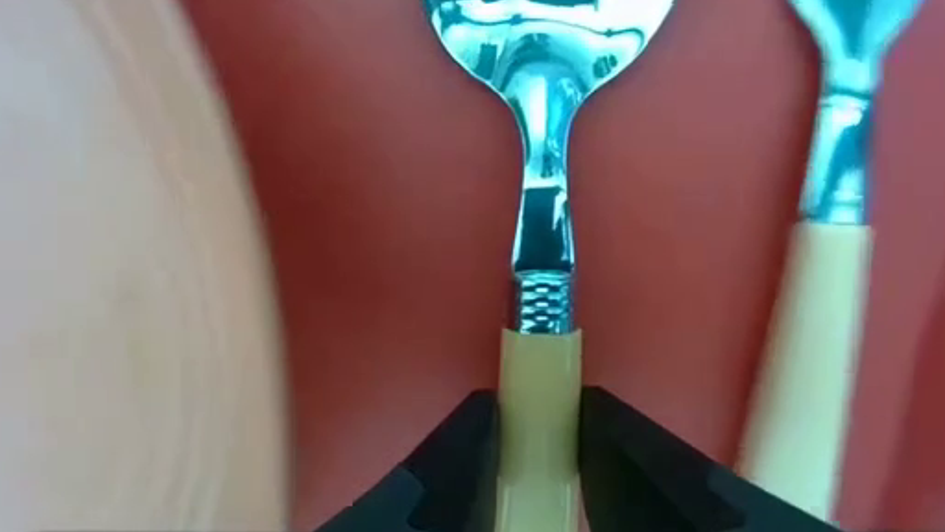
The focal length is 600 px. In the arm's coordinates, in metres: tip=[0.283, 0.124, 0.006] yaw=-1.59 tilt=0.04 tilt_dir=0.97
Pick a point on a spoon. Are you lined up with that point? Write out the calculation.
Spoon: at (539, 85)
Spot straight below the gripper: (533, 410)
Gap right in the image ≈ 0.000 m
Gap up in the image ≈ 0.055 m
Image right, in the arm's axes = (cos(yaw), sin(yaw)) = (cos(-1.59), sin(-1.59)) = (-0.019, -1.000)
Image up, in the arm's axes = (-sin(yaw), cos(yaw)) = (1.000, -0.019)
Move = gap right × image right + gap up × image up = 0.000 × (-0.019, -1.000) + 0.055 × (1.000, -0.019) = (0.055, -0.001) m
New position = tip + move = (0.283, 0.124) + (0.055, -0.001) = (0.338, 0.123) m
Distance to move = √(0.055² + (-0.001)²) = 0.055 m
Lined up (within 0.02 m)? 0.055 ≥ 0.02, so no
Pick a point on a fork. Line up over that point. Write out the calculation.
Fork: at (831, 178)
Spot straight below the gripper: (533, 410)
Gap right in the image ≈ 0.047 m
Gap up in the image ≈ 0.042 m
Image right, in the arm's axes = (cos(yaw), sin(yaw)) = (cos(-1.59), sin(-1.59)) = (-0.019, -1.000)
Image up, in the arm's axes = (-sin(yaw), cos(yaw)) = (1.000, -0.019)
Move = gap right × image right + gap up × image up = 0.047 × (-0.019, -1.000) + 0.042 × (1.000, -0.019) = (0.041, -0.048) m
New position = tip + move = (0.283, 0.124) + (0.041, -0.048) = (0.324, 0.076) m
Distance to move = √(0.041² + (-0.048)²) = 0.063 m
Lined up to begin with (within 0.02 m)? 0.063 ≥ 0.02, so no
